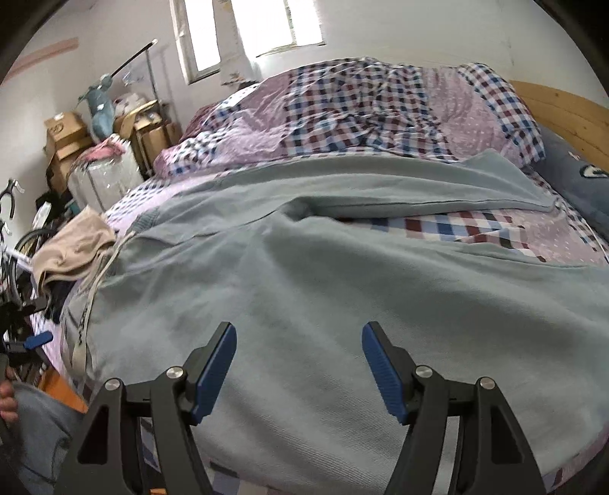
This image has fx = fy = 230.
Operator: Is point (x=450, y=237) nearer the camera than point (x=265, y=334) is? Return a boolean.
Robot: False
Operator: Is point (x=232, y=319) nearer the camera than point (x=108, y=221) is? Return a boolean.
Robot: True
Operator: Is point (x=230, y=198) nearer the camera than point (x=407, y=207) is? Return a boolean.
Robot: False
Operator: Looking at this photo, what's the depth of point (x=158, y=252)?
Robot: 309 mm.
